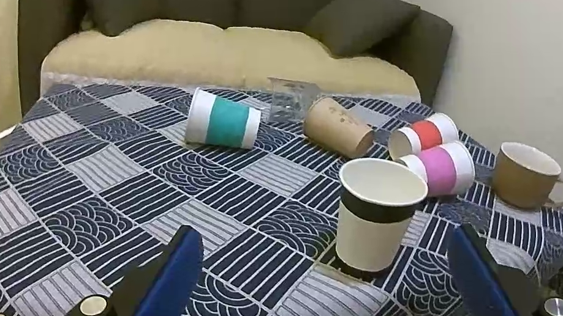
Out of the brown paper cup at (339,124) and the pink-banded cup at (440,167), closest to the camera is the pink-banded cup.
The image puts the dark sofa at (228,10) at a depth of one hundred forty-one centimetres.
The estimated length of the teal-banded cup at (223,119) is nine centimetres.
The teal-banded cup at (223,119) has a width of six centimetres.
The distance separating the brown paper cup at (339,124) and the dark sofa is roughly one hundred nine centimetres.
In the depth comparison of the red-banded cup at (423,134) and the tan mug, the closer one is the tan mug.
